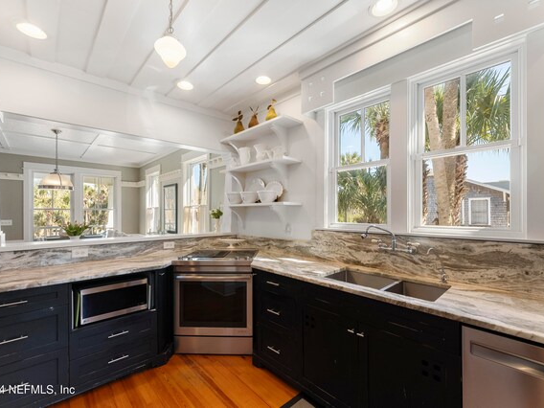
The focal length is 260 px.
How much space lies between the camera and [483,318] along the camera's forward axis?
1.15 metres

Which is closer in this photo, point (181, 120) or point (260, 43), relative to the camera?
point (260, 43)

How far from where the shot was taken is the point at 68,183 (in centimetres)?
422

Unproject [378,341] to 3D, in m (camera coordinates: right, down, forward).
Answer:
(0.61, 0.79, 1.50)

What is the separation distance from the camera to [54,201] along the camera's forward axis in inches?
219

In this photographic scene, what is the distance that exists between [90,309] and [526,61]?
10.9 ft

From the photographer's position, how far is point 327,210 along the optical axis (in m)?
2.59

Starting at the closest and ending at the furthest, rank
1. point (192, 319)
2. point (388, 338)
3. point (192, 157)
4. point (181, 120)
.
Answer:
point (388, 338), point (192, 319), point (181, 120), point (192, 157)

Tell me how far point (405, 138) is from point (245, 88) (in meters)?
1.79

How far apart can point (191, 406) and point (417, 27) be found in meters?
3.14

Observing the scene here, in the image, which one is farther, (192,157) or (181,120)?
(192,157)

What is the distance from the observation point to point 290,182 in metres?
2.94

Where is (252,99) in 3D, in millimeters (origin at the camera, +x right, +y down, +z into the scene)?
(-235, -1271, 3193)

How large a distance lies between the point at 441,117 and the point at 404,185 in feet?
1.86

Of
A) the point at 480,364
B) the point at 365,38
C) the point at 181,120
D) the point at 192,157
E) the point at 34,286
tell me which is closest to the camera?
the point at 480,364

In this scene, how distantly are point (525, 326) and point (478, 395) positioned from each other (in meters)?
0.38

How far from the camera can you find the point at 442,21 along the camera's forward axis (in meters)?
1.75

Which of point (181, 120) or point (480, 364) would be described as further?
point (181, 120)

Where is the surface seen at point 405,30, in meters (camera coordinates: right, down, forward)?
(0.99, -1.28, 1.92)

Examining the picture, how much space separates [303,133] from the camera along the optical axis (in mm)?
2807

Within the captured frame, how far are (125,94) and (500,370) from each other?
3.55 metres

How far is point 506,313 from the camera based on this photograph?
1.20 meters

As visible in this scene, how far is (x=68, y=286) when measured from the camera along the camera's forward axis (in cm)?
193
